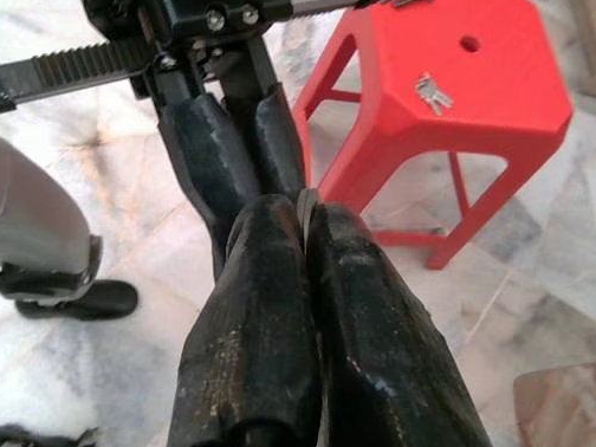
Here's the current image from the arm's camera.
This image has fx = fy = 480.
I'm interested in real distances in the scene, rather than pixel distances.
The estimated distance from the spot at pixel <505, 415> to the spot at pixel <194, 368> is 919 mm.
The estimated distance from the spot at pixel <269, 135> to the spot at pixel <377, 137> is 465 mm.
The estimated distance from the spot at pixel <436, 252> to the spot at pixel <594, 32> is 879 mm.
The spot at pixel <194, 368> is at a depth of 60 mm.
When the spot at pixel <594, 32> and the spot at pixel <436, 252> are compared by camera distance, the farther is the spot at pixel <594, 32>.
The camera sees the spot at pixel <377, 137> at a depth of 595 mm.
The camera is separated from the spot at pixel <269, 135> by 150 mm.
